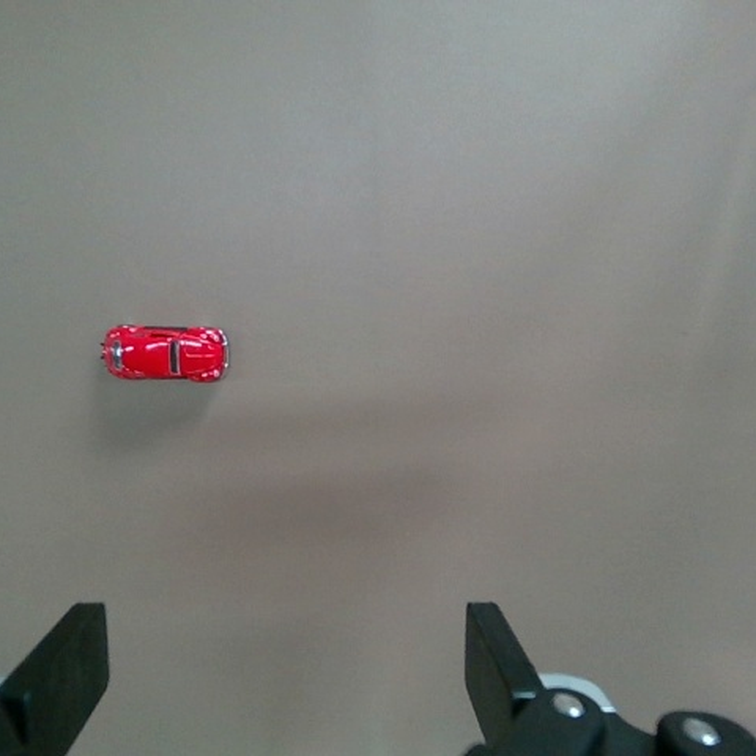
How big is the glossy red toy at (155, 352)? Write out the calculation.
Physical size ~ 10.4 cm
Edge pixels: (103, 351), (227, 355)
Size in pixels = sqrt((227 - 103)**2 + (355 - 351)**2) = 124 px
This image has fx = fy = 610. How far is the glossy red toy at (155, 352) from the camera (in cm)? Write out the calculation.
Depth = focal length * physical size / size in pixels = 610 * 10.4 / 124 = 51.2 cm
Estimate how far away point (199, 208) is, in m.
0.522
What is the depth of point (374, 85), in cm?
50.2
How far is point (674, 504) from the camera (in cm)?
57.0
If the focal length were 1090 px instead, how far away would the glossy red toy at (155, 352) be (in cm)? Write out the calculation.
Depth = focal length * physical size / size in pixels = 1090 * 10.4 / 124 = 91.4 cm
